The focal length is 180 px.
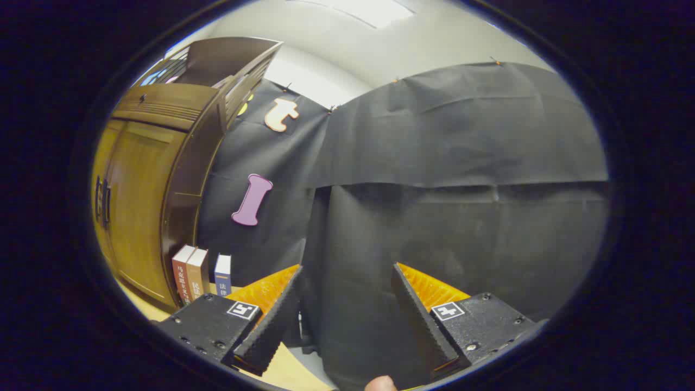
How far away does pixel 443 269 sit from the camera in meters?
0.380

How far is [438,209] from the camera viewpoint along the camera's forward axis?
44.9 cm

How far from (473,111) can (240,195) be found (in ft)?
3.966

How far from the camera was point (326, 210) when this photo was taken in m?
0.895

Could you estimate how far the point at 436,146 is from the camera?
1.664 ft

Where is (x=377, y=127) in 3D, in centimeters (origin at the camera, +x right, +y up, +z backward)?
(13.5, 37.8, -74.2)

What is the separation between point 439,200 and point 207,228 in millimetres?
1131

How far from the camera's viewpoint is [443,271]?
37.6 cm

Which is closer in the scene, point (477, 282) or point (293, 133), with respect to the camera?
point (477, 282)

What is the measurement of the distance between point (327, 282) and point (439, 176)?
62.4 cm

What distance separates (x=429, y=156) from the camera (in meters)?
0.516

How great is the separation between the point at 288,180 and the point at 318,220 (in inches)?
14.99

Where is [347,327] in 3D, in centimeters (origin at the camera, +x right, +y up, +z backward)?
(-0.6, -55.3, -49.1)

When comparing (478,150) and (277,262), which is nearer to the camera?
(478,150)

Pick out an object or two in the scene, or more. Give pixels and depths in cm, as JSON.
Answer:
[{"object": "black cloth wall", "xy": [456, 217], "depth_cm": 40.8}]

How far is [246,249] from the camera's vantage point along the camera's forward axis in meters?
0.900

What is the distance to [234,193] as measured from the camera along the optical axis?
85.0cm

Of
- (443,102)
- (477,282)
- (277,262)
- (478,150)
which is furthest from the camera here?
(277,262)
